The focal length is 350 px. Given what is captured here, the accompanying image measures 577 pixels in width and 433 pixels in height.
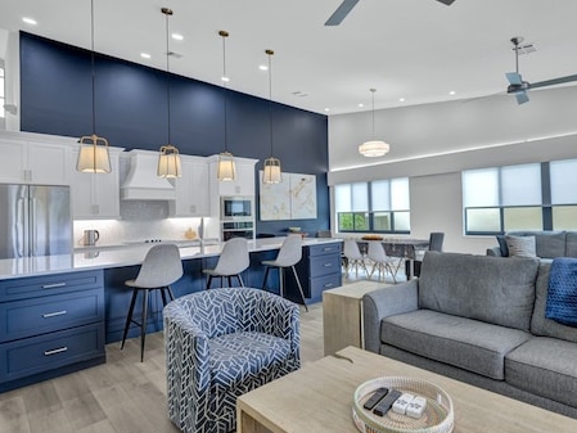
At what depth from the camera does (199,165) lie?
253 inches

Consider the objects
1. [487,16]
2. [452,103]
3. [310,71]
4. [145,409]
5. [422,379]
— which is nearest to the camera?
[422,379]

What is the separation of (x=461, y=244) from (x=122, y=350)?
6139 mm

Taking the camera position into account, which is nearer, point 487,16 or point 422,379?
point 422,379

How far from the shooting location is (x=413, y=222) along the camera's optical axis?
758 cm

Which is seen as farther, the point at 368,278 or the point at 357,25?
the point at 368,278

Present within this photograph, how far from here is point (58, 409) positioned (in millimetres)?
2493

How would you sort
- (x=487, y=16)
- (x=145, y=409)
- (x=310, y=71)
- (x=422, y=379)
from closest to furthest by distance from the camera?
(x=422, y=379) → (x=145, y=409) → (x=487, y=16) → (x=310, y=71)

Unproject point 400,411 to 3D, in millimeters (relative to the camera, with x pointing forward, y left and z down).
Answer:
(1275, -433, 750)

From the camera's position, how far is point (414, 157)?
751 centimetres

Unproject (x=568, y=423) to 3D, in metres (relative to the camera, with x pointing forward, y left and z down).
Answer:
(1.15, -1.03, 0.76)

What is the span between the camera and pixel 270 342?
88.8 inches

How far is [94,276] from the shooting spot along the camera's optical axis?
3094mm

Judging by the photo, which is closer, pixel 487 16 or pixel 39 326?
pixel 39 326

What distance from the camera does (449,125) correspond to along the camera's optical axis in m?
6.93

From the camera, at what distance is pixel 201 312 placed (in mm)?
2397

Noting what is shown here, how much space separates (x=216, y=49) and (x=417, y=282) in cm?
422

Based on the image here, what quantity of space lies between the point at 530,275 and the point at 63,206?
5.45m

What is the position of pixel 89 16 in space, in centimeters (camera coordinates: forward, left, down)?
(436, 229, -234)

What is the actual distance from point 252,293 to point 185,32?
3.68 m

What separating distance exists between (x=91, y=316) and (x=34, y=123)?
3.36 metres

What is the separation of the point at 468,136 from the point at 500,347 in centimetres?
587

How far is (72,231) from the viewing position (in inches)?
198
